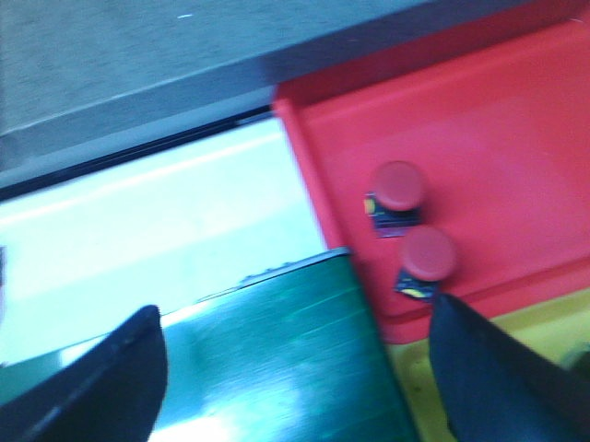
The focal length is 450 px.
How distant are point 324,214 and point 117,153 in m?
0.22

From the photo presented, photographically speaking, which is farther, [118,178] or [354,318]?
[118,178]

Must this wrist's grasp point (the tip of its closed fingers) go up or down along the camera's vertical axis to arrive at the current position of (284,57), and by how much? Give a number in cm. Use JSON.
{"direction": "up", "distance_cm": 15.4}

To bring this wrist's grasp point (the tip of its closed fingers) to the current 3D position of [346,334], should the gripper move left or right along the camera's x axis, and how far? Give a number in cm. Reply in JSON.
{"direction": "right", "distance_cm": 3.1}

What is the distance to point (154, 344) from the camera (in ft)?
0.34

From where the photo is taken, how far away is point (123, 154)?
1.459ft

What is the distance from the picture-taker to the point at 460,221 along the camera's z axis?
0.38 meters

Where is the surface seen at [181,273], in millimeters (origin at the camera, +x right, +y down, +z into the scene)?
(-96, 55, 395)

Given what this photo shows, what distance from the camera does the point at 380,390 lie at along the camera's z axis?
27.6 centimetres

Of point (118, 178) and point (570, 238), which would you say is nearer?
point (570, 238)

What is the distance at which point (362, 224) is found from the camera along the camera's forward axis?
15.26 inches

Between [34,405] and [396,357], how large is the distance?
0.937 feet

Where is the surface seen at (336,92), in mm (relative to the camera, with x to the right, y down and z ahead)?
(42, -112, 432)

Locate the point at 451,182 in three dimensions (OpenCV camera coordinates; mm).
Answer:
(136, -24, 391)

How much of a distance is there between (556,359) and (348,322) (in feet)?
0.54

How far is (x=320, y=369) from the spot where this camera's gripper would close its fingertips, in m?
0.18

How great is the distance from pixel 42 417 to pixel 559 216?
39.2 centimetres

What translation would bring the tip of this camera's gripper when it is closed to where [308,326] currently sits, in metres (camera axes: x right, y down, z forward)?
(0.007, 0.043, 0.177)

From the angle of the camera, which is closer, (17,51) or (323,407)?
(323,407)

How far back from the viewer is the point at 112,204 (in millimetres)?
428

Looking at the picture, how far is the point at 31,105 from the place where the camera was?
1.186 feet

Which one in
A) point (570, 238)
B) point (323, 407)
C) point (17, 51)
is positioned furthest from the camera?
point (17, 51)

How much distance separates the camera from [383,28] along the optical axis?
1.191ft

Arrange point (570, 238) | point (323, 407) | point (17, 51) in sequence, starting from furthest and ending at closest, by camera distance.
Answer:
1. point (17, 51)
2. point (570, 238)
3. point (323, 407)

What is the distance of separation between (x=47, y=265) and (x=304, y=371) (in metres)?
0.27

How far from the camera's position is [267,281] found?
12.08 inches

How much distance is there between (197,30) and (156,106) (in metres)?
0.07
